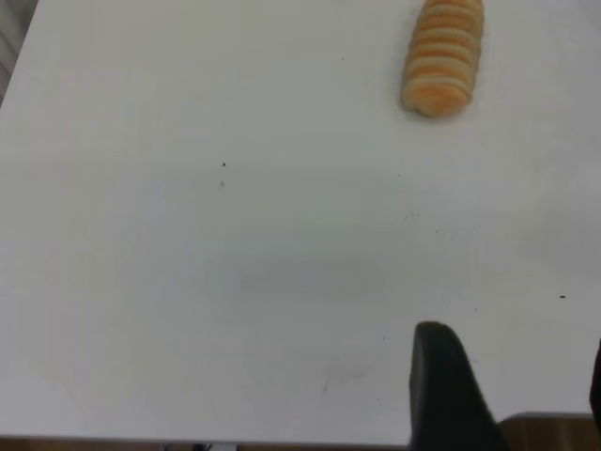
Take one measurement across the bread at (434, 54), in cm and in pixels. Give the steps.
Real span: about 6.5 cm
Edges: (408, 50), (479, 63)
Span in the image = sqrt((479 - 408)^2 + (63 - 50)^2) = 72 px
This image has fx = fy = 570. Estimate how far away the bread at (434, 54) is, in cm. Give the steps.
Distance from the camera = focal length * real span / span in the image = 570 * 6.5 / 72 = 51.5 cm
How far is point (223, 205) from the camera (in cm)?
49.0
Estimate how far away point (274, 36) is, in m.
0.575
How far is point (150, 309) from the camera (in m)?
0.449
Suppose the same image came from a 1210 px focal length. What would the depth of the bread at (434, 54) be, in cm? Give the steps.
Distance from the camera = focal length * real span / span in the image = 1210 * 6.5 / 72 = 109.2 cm
